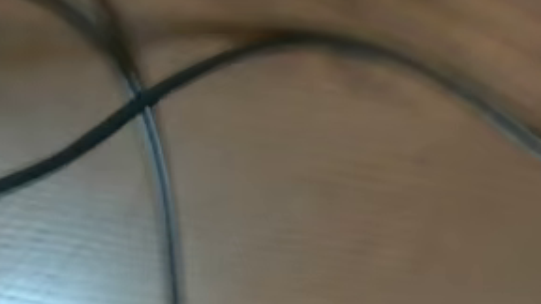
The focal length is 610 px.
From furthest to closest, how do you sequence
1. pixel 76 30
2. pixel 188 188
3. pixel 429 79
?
pixel 429 79
pixel 188 188
pixel 76 30

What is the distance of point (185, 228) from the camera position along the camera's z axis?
206mm

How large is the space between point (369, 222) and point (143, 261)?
8.3cm

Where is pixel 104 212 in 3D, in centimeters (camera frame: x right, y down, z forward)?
(-5.5, 2.0, 19.5)

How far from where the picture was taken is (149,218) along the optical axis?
201mm

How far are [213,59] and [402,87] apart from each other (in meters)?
0.069

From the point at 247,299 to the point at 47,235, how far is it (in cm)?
7.5

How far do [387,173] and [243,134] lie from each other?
5.7cm

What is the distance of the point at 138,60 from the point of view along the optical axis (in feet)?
0.618

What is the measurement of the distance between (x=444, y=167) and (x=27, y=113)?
0.149m

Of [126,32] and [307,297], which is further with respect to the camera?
[307,297]

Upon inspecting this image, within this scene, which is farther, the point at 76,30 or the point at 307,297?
the point at 307,297

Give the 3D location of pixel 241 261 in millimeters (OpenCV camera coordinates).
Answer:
(-11, 39, 215)

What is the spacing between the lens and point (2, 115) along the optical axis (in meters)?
0.177

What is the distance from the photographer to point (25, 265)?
18.9 cm

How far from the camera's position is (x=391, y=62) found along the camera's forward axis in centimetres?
21.9

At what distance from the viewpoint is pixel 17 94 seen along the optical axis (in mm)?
178

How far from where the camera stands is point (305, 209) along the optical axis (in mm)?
219

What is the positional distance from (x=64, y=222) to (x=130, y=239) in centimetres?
2.3

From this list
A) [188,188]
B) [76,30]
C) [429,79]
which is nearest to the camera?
[76,30]

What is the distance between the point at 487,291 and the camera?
0.255 m

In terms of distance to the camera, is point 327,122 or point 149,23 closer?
point 149,23

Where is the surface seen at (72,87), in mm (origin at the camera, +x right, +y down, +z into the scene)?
(-61, -20, 183)
